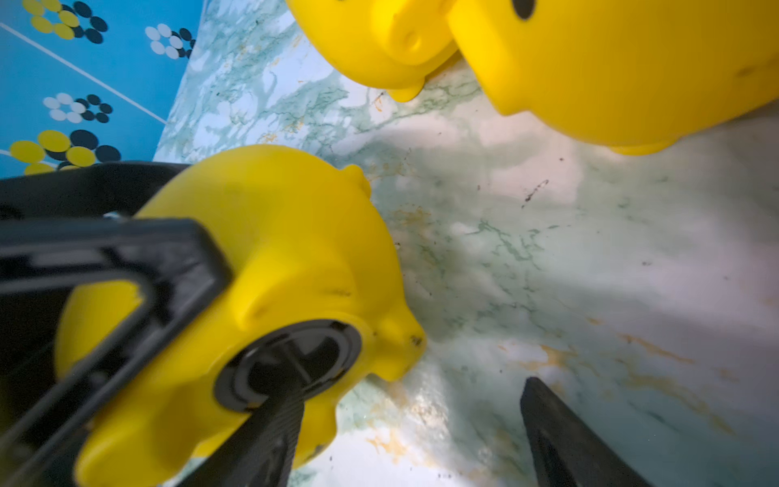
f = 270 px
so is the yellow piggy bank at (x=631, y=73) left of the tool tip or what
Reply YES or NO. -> NO.
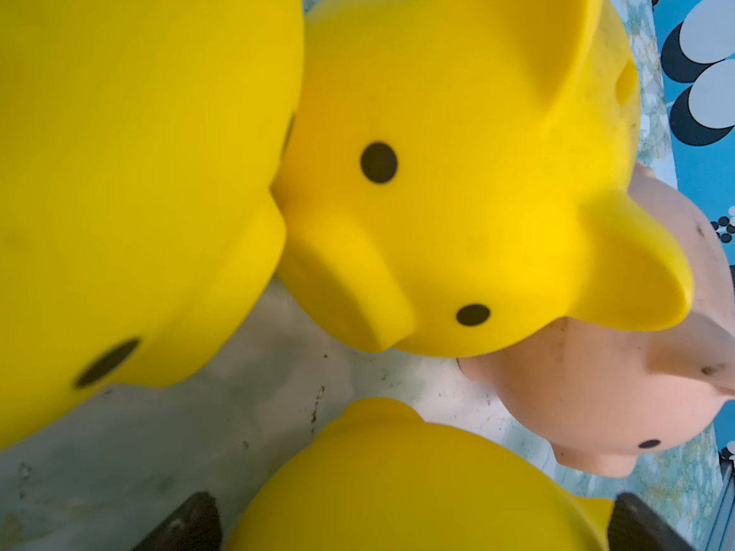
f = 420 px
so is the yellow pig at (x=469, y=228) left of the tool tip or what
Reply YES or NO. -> NO.
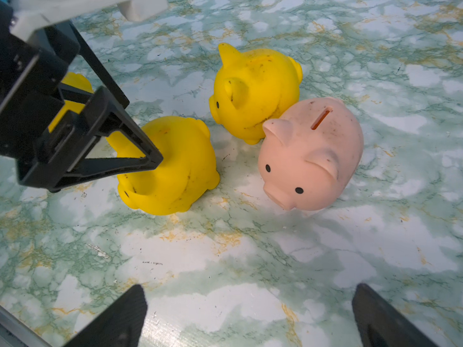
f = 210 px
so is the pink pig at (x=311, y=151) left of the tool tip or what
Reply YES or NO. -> NO.
